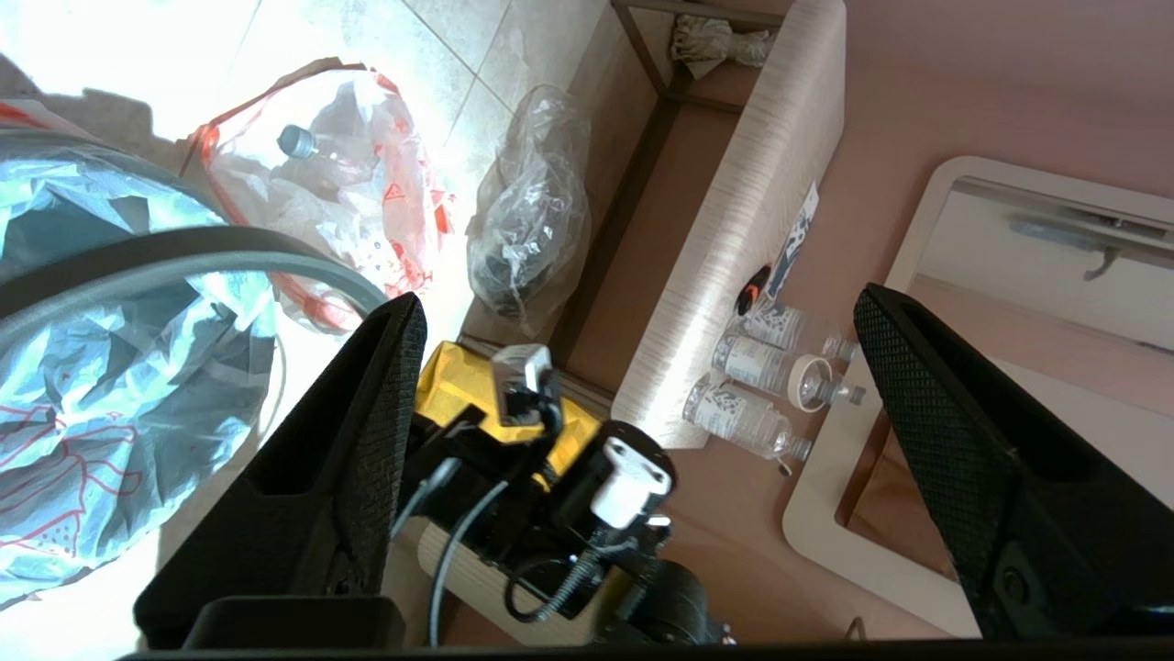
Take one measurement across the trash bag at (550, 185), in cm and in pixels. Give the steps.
True span: about 35.9 cm
Opposite edges: (500, 315), (580, 109)
Apparent span = sqrt((580 - 500)^2 + (315 - 109)^2) = 221 px
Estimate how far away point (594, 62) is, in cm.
101.5
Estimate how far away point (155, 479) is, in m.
0.363
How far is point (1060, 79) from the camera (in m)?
0.930
